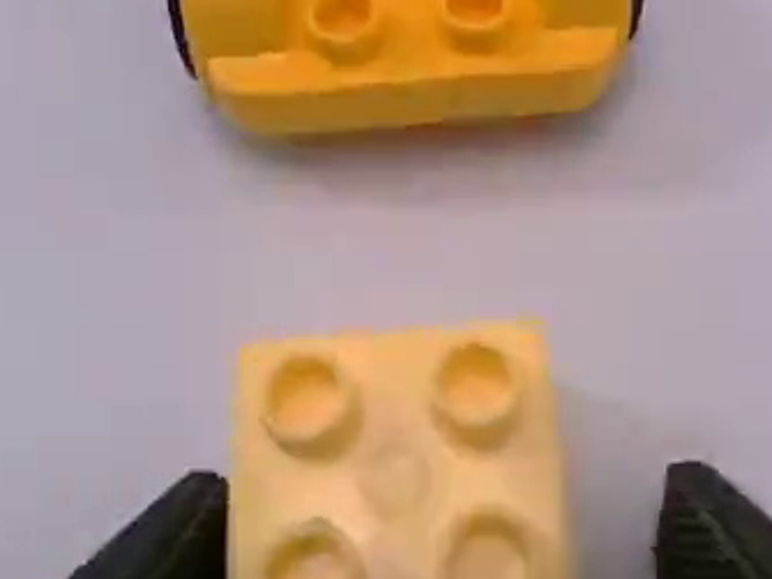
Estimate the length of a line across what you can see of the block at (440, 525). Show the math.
Actual size ~ 3.0 cm
Edges: (229, 525), (570, 525)
Size in the image = 570 - 229 = 341 px
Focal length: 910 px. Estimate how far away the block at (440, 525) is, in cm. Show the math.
Depth = focal length * actual size / size in the image = 910 * 3.0 / 341 = 8.0 cm
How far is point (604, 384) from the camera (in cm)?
11.0
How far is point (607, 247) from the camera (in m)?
0.119
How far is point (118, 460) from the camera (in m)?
0.107
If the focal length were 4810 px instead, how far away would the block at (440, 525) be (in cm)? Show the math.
Depth = focal length * actual size / size in the image = 4810 * 3.0 / 341 = 42.3 cm
